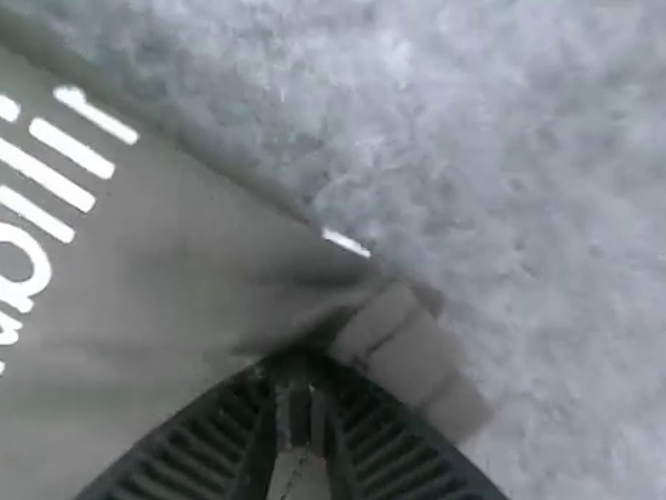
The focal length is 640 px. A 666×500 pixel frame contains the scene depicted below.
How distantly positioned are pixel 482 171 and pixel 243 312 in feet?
0.179

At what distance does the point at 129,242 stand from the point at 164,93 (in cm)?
2.8

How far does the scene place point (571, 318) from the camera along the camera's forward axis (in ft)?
0.445

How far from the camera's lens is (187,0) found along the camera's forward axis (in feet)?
0.375

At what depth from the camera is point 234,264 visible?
0.123 metres

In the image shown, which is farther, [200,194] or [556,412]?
[556,412]

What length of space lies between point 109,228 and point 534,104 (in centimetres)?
8.3

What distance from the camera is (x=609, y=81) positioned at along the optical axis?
12.1 centimetres

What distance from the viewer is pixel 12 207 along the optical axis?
0.117m

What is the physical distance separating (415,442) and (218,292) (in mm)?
47

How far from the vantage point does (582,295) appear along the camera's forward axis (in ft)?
0.440

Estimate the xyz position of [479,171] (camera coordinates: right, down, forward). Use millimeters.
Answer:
(29, -15, 125)

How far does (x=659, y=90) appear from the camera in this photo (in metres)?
0.122

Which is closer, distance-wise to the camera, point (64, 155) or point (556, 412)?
point (64, 155)

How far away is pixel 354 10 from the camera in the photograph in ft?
0.379

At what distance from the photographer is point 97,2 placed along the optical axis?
114 mm

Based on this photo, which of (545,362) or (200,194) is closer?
(200,194)

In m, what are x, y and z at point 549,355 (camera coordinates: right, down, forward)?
(0.047, 0.023, 0.138)

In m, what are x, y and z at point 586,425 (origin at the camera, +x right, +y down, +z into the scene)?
(0.058, 0.040, 0.144)

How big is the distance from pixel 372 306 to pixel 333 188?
0.080 feet

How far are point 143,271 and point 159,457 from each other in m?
0.038
